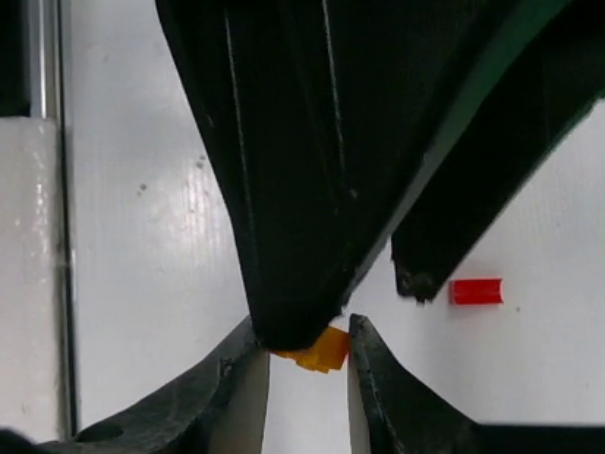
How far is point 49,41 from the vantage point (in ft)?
1.284

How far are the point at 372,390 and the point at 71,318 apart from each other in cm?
32.5

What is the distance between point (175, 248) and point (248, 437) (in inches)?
10.69

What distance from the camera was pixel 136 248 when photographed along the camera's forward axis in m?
0.374

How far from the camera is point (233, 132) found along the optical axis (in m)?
0.111

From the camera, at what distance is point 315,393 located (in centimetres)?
35.7

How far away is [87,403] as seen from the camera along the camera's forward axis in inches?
14.34

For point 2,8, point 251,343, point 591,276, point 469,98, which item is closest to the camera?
point 469,98

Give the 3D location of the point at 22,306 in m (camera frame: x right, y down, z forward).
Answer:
(-0.177, 0.051, 0.369)

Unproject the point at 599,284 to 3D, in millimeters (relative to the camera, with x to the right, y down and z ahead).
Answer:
(190, 37, 356)

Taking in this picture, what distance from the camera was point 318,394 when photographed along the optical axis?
1.172ft

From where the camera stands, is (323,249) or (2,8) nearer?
(323,249)

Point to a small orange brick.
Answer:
[320,350]

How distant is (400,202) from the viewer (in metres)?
0.097

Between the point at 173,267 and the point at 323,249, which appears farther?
the point at 173,267

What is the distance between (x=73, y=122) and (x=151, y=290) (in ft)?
0.404

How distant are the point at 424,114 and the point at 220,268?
0.293 metres

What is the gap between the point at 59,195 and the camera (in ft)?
1.253
